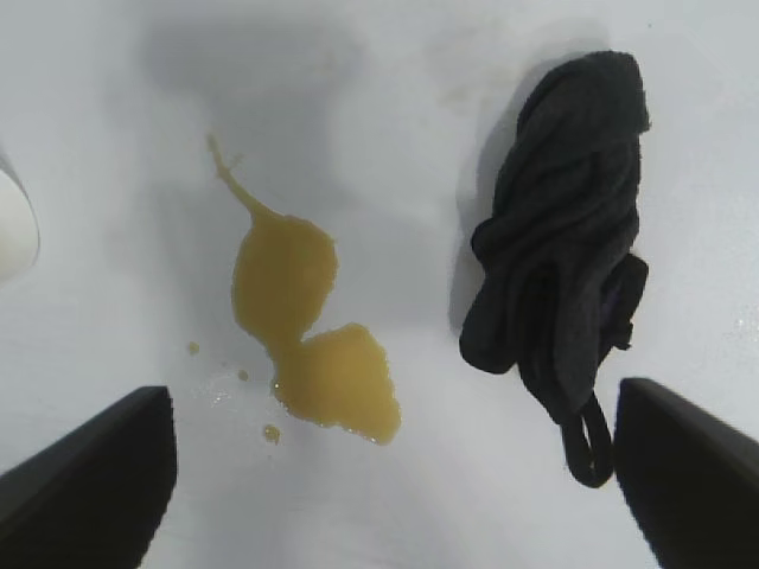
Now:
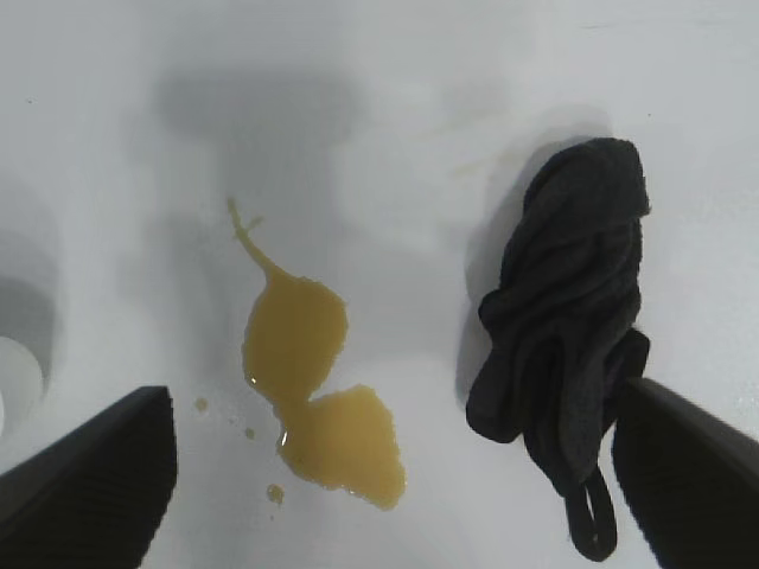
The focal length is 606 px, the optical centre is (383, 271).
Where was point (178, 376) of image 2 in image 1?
[167, 320]
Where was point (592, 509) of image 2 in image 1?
[588, 436]
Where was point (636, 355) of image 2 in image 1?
[634, 281]
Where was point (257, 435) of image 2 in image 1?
[251, 377]
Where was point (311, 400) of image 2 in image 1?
[303, 340]
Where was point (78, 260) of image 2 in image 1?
[57, 205]
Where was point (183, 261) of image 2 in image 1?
[165, 202]
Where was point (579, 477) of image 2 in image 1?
[575, 404]
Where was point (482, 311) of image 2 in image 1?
[474, 241]
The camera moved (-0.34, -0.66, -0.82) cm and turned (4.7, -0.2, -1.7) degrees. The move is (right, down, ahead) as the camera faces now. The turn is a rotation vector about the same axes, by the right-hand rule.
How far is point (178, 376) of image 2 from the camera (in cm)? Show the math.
Same point in image 1: (167, 320)
Lens distortion: small
With the camera's turn undone = (167, 320) rotated by (-4.7, 0.2, 1.7) degrees = (165, 364)
Disparity in x = 165 - 178 = -13 px
Pixels from centre = 165 - 383 = -218 px
Depth = (focal length * move right - pixels from centre * move ahead) / disparity = (606 * (-0.34) - (-218) * (-0.82)) / (-13) = (-206.04 - 178.76) / (-13) = -384.8 / (-13) = 29.6 cm
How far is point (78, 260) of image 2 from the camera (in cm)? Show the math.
Same point in image 1: (57, 205)
Lens distortion: small
With the camera's turn undone = (57, 205) rotated by (-4.7, 0.2, 1.7) degrees = (63, 246)
Disparity in x = 63 - 78 = -15 px
Pixels from centre = 63 - 383 = -320 px
Depth = (focal length * move right - pixels from centre * move ahead) / disparity = (606 * (-0.34) - (-320) * (-0.82)) / (-15) = (-206.04 - 262.4) / (-15) = -468.44 / (-15) = 31.2 cm
